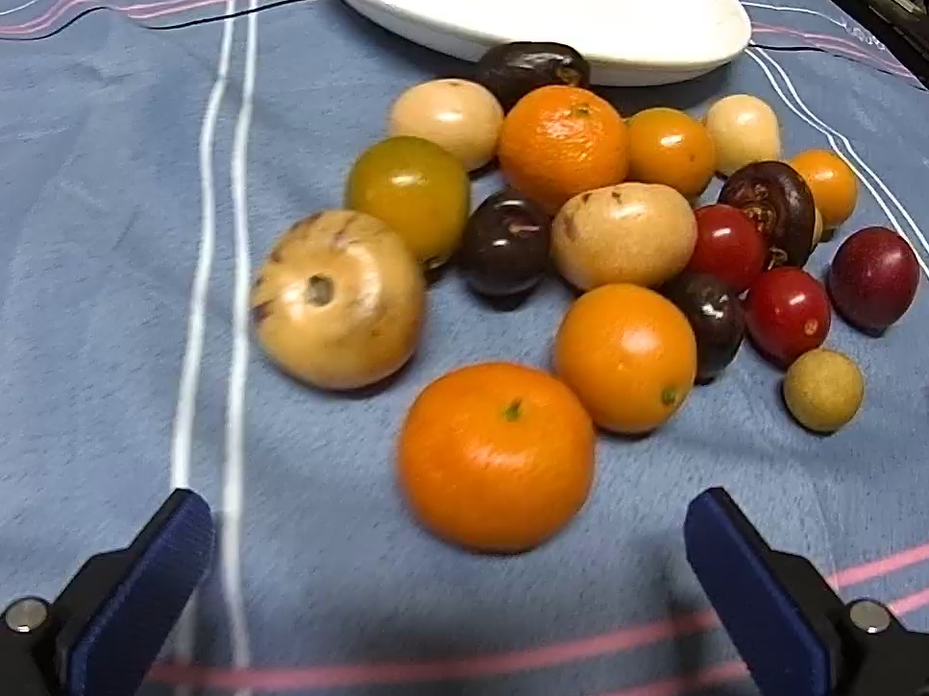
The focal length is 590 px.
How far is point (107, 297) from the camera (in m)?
0.16
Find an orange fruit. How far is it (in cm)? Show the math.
Position in the image: (497, 444)
Edges: (397, 458), (595, 458)
Apparent size = 595 - 397 = 198 px
True size ≈ 4.3 cm
Depth = focal length · true size / apparent size = 590 · 4.3 / 198 = 12.8 cm
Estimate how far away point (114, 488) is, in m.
0.13
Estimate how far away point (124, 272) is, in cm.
16.7
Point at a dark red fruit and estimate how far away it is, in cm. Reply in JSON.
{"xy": [876, 276], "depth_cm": 17.4}
